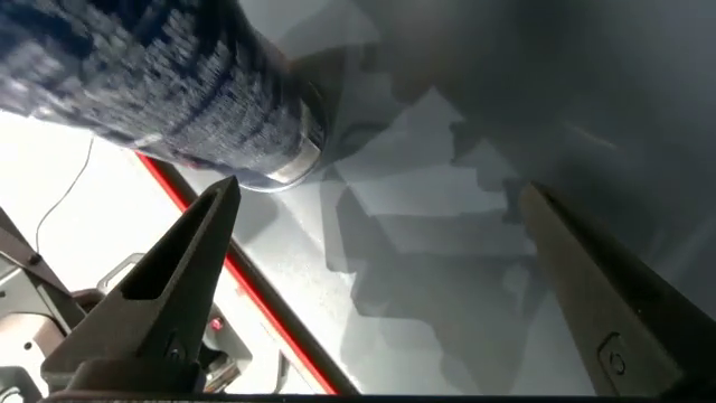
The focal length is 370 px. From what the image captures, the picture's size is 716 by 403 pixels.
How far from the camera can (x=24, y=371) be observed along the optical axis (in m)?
0.306

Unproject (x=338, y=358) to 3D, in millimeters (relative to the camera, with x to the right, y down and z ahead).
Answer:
(-10, 82, 188)

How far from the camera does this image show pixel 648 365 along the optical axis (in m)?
0.068

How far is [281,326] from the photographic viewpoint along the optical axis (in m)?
0.190

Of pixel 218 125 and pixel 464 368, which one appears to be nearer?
pixel 218 125

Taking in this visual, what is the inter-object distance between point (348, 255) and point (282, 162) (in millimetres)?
66

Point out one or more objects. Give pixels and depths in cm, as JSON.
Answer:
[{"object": "can", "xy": [168, 77], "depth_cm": 7.2}]

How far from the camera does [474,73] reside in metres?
0.195

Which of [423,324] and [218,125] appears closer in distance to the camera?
[218,125]

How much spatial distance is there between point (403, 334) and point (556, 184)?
10.9 cm

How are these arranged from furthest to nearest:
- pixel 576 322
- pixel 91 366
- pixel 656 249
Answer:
pixel 656 249, pixel 576 322, pixel 91 366

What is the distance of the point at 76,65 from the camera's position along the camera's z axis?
0.187ft

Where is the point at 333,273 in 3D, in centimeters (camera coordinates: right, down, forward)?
(-1.2, 3.9, 19.3)

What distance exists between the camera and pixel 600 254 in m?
0.088

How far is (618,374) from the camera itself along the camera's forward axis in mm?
77

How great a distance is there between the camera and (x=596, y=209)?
18.2 cm

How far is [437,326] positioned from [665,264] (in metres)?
0.114

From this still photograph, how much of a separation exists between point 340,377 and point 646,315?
14.8 cm
